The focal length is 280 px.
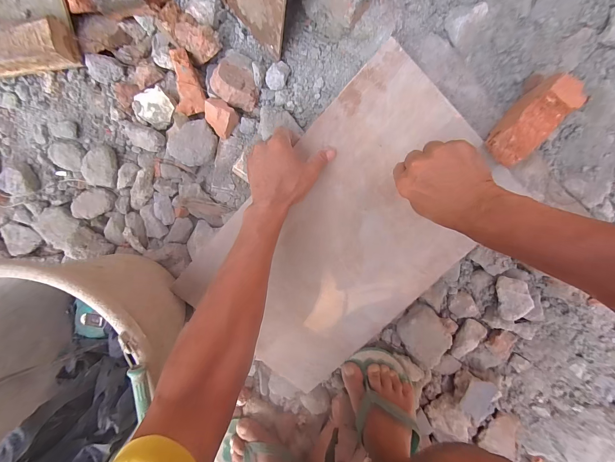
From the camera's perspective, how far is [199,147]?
1.458ft

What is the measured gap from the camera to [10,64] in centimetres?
41.3

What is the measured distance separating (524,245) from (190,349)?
30.9 cm

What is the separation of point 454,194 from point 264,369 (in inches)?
17.95

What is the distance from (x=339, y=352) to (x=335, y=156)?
12.67 inches

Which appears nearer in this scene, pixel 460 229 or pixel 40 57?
pixel 460 229

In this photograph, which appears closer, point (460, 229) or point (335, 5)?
point (460, 229)

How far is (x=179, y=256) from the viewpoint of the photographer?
0.48m

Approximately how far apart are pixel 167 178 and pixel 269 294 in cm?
26.5

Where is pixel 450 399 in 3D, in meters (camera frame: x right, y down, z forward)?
(0.252, 0.296, 0.494)

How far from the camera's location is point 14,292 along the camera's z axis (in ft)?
1.23

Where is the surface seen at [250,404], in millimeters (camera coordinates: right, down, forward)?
(-107, 324, 522)

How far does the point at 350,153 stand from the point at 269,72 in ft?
0.58

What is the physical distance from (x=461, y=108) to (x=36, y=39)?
61.4 cm

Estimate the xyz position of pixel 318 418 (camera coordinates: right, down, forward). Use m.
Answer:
(0.020, 0.351, 0.524)

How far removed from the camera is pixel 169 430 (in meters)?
0.23

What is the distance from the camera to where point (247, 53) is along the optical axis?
43.7 centimetres

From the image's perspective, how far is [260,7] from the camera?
359 mm

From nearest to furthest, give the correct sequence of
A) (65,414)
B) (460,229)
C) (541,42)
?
(460,229) → (65,414) → (541,42)

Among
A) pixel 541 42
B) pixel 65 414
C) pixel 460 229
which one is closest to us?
pixel 460 229

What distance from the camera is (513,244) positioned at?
24.8 cm

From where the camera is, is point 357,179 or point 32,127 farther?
point 32,127

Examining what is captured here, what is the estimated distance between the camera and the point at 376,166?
1.296 ft
